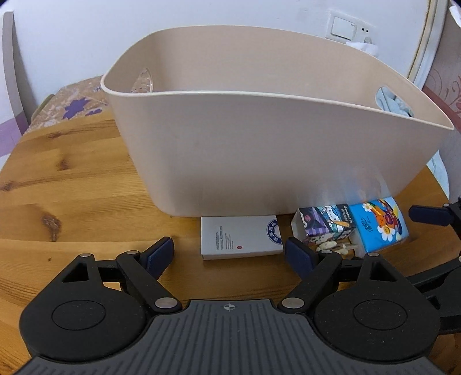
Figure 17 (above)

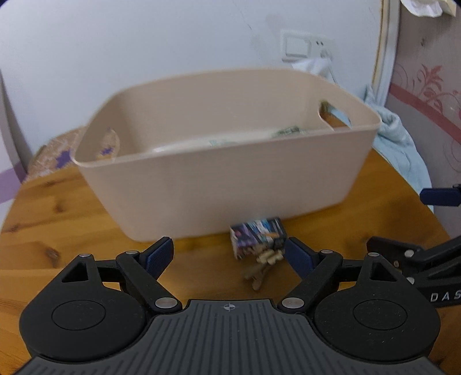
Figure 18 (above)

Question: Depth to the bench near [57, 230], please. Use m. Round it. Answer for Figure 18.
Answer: 0.22m

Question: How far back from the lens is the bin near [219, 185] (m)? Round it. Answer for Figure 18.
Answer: 0.16m

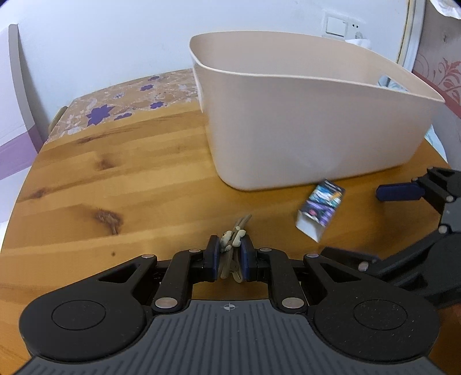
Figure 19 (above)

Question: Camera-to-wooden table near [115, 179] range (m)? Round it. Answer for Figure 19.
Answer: 0.22m

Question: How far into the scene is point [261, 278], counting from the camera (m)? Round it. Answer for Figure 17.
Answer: 0.15m

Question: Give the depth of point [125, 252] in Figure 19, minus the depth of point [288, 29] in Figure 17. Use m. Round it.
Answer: -0.22m

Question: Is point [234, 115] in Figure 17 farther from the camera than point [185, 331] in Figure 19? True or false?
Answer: true

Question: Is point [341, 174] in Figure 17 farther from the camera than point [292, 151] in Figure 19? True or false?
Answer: false

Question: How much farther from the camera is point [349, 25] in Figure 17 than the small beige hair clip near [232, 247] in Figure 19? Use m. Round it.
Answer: 0.23m

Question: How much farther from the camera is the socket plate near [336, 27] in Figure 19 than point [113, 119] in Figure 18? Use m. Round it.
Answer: 0.18m

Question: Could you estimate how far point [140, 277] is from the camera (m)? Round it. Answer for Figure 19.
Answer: 0.07m

